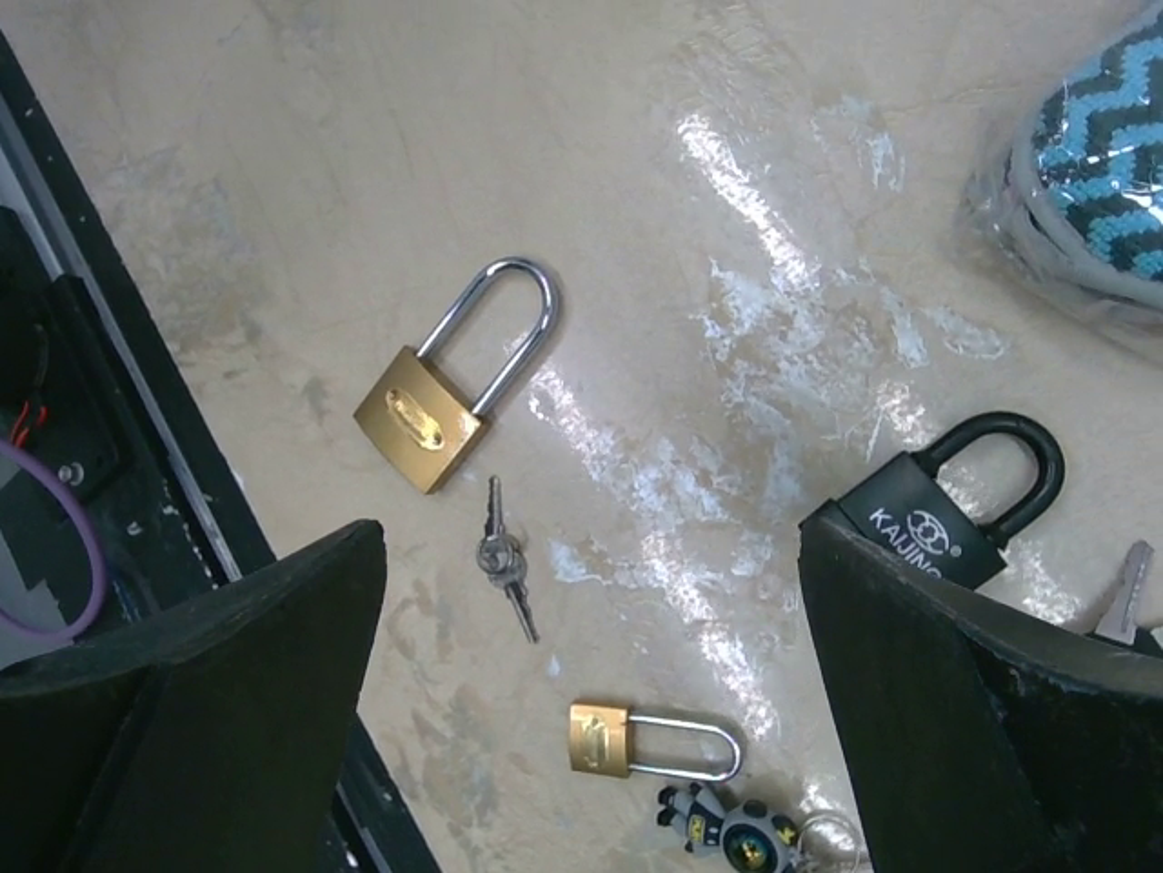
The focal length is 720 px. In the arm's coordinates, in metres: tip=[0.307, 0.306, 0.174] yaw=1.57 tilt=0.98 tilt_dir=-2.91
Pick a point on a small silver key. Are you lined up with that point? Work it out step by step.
Small silver key: at (1116, 626)
Spot straight below the gripper: (717, 514)
Offset right in the picture ≈ 0.140 m
Offset up in the picture ≈ -0.037 m
Picture right, in the arm's axes = (cos(yaw), sin(yaw)) = (cos(1.57), sin(1.57)) = (0.001, 1.000)
Picture up, in the arm's axes = (-sin(yaw), cos(yaw)) = (-1.000, 0.001)
Move = offset right × picture right + offset up × picture up = 0.140 × (0.001, 1.000) + (-0.037) × (-1.000, 0.001) = (0.037, 0.140) m
Goal = tip + move = (0.307, 0.306) + (0.037, 0.140) = (0.344, 0.446) m
Length of the move = √(0.037² + 0.140²) = 0.145 m
Lined up (within 0.02 m)? 0.145 ≥ 0.02, so no
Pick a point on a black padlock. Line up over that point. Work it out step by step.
Black padlock: at (898, 508)
Spot straight below the gripper: (717, 514)
Offset right in the picture ≈ 0.069 m
Offset up in the picture ≈ 0.004 m
Picture right, in the arm's axes = (cos(yaw), sin(yaw)) = (cos(1.57), sin(1.57)) = (0.001, 1.000)
Picture up, in the arm's axes = (-sin(yaw), cos(yaw)) = (-1.000, 0.001)
Move = offset right × picture right + offset up × picture up = 0.069 × (0.001, 1.000) + 0.004 × (-1.000, 0.001) = (-0.004, 0.069) m
Goal = tip + move = (0.307, 0.306) + (-0.004, 0.069) = (0.303, 0.375) m
Length of the move = √((-0.004)² + 0.069²) = 0.069 m
Already lined up (within 0.02 m)? 0.069 ≥ 0.02, so no
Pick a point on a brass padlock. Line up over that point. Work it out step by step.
Brass padlock: at (418, 419)
Spot straight below the gripper: (717, 514)
Offset right in the picture ≈ -0.134 m
Offset up in the picture ≈ 0.043 m
Picture right, in the arm's axes = (cos(yaw), sin(yaw)) = (cos(1.57), sin(1.57)) = (0.001, 1.000)
Picture up, in the arm's axes = (-sin(yaw), cos(yaw)) = (-1.000, 0.001)
Move = offset right × picture right + offset up × picture up = -0.134 × (0.001, 1.000) + 0.043 × (-1.000, 0.001) = (-0.043, -0.134) m
Goal = tip + move = (0.307, 0.306) + (-0.043, -0.134) = (0.264, 0.172) m
Length of the move = √((-0.043)² + (-0.134)²) = 0.141 m
Already lined up (within 0.02 m)? 0.141 ≥ 0.02, so no
